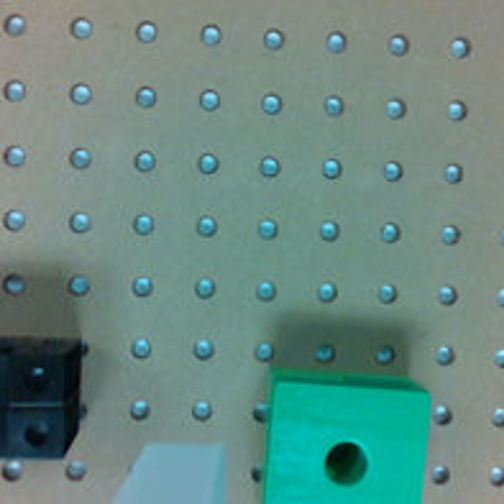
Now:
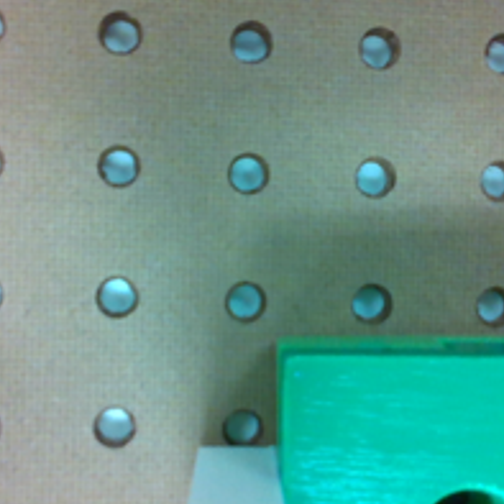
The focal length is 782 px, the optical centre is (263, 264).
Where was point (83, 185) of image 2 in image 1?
[188, 298]
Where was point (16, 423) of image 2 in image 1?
[157, 409]
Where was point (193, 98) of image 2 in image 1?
[240, 256]
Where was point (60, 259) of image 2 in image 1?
[177, 332]
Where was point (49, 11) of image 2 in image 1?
[173, 217]
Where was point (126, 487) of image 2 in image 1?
[207, 439]
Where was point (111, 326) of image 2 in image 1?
[200, 364]
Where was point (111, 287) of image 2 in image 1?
[200, 344]
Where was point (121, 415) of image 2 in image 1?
[204, 405]
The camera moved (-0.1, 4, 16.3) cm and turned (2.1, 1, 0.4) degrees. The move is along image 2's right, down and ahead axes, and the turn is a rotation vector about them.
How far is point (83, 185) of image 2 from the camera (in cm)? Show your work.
Same point in image 1: (188, 298)
Lens distortion: small
Corrected for the turn = (188, 298) rotated by (-2.1, -1, -0.4) degrees = (174, 327)
Parallax in y = 327 − 185 = 142 px
Pixels from centre = 327 − 264 = 63 px
Depth = (focal length × move down − pixels from centre × move ahead) ÷ parallax = (782 × 4 − 63 × 16.3) ÷ 142 = (3128 − 1026.9) ÷ 142 = 2101.1 ÷ 142 = 14.8 cm
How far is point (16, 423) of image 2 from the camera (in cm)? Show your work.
Same point in image 1: (157, 409)
Lens distortion: small
Corrected for the turn = (157, 409) rotated by (-2.1, -1, -0.4) degrees = (143, 440)
Parallax in x = 143 − 16 = 127 px
Pixels from centre = 143 − 263 = -120 px
Depth = (focal length × move right − pixels from centre × move ahead) ÷ parallax = (782 × (-0.1) − (-120) × 16.3) ÷ 127 = (-78.2 − (-1956)) ÷ 127 = 1877.8 ÷ 127 = 14.8 cm
